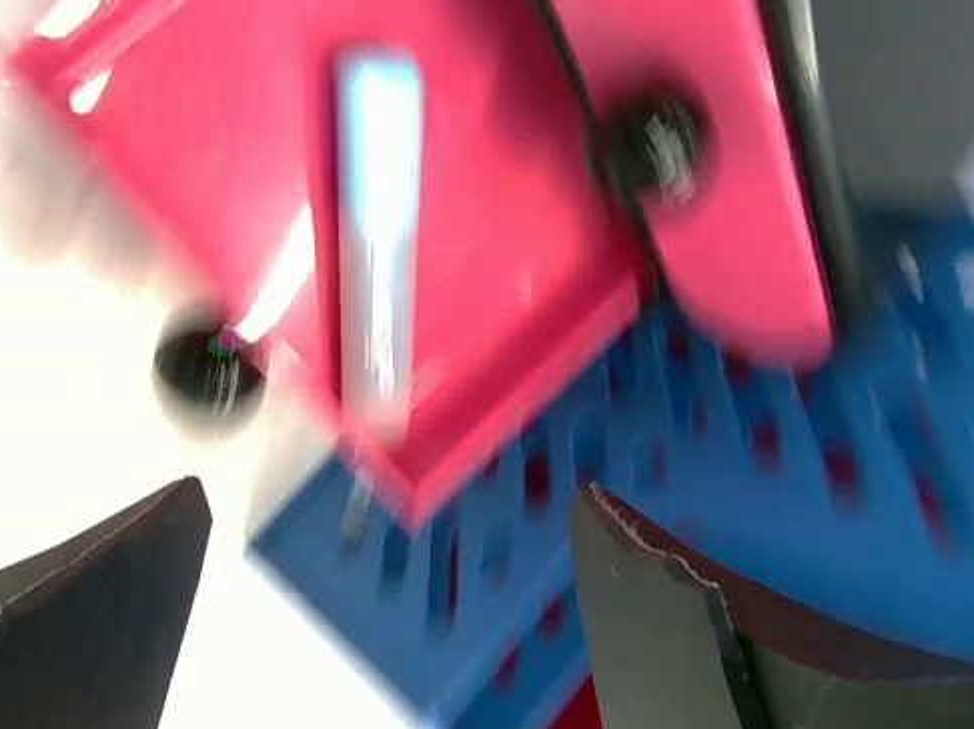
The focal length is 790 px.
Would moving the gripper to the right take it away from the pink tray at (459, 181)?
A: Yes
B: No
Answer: B
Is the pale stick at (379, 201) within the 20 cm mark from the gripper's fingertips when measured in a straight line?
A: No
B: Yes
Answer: B
